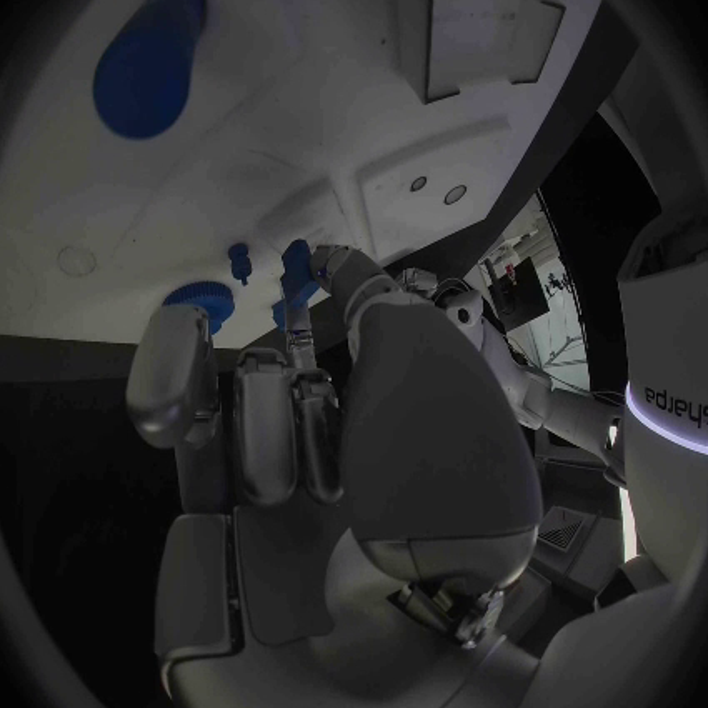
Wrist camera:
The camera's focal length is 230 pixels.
Q: which one closer to camera, the spot at [235, 122] or the spot at [478, 237]?
(A) the spot at [478, 237]
(B) the spot at [235, 122]
A: B
Q: depth of the spot at [545, 270]
(A) 2555 millimetres
(B) 1393 millimetres
(C) 4685 millimetres
(D) 760 millimetres
A: A
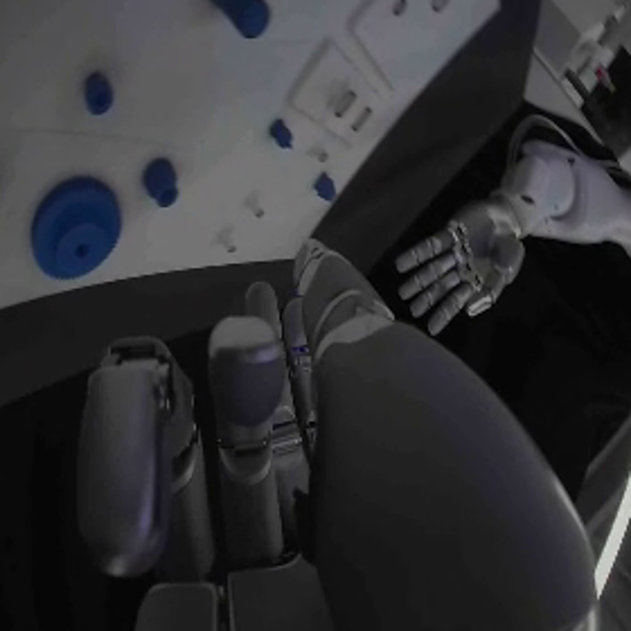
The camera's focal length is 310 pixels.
Q: which one closer to camera, the spot at [357, 39] or the spot at [458, 143]?
(A) the spot at [458, 143]
(B) the spot at [357, 39]
A: B
Q: depth of the spot at [194, 190]
(A) 110 millimetres
(B) 156 millimetres
(C) 78 millimetres
(D) 221 millimetres
A: D
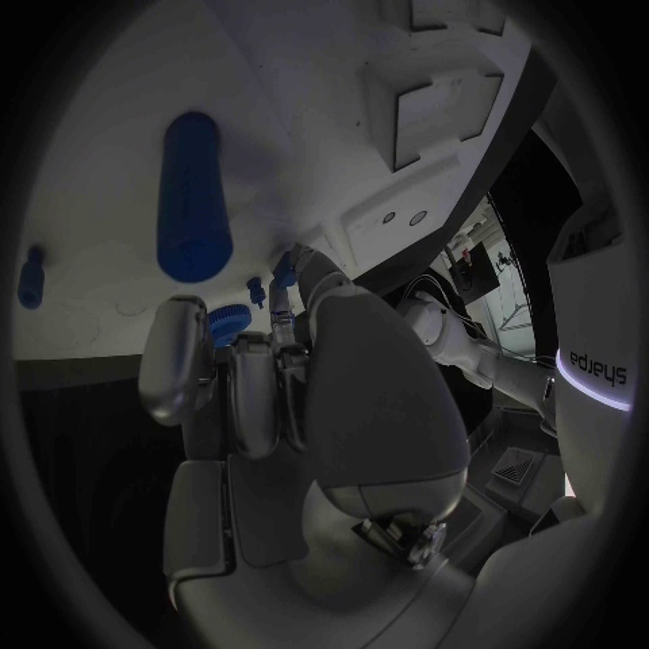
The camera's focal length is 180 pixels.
Q: which one closer to camera, the spot at [225, 283] or the spot at [264, 204]?
(A) the spot at [225, 283]
(B) the spot at [264, 204]
A: B
Q: depth of the spot at [331, 234]
(A) 148 millimetres
(B) 42 millimetres
(C) 79 millimetres
A: A
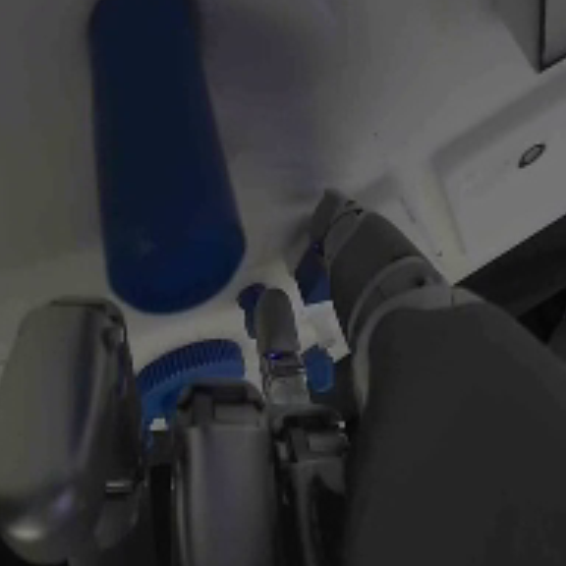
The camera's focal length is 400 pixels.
Q: which one closer to camera, the spot at [278, 89] or the spot at [490, 172]?
(A) the spot at [490, 172]
(B) the spot at [278, 89]
A: B
Q: depth of the spot at [148, 39]
(A) 48 millimetres
(B) 28 millimetres
A: A
